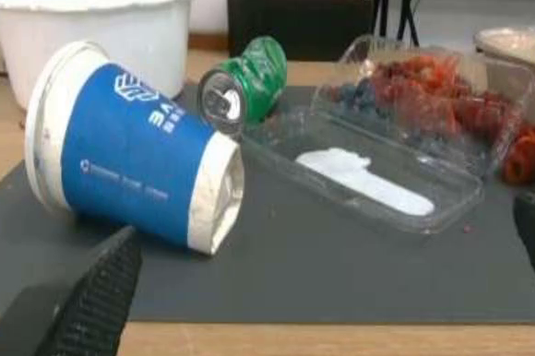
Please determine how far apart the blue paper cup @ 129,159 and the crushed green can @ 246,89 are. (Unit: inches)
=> Close to 6.8 in.
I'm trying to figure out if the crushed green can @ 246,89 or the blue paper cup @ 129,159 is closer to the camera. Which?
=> The blue paper cup, I think.
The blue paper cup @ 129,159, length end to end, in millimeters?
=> 134 mm or so.
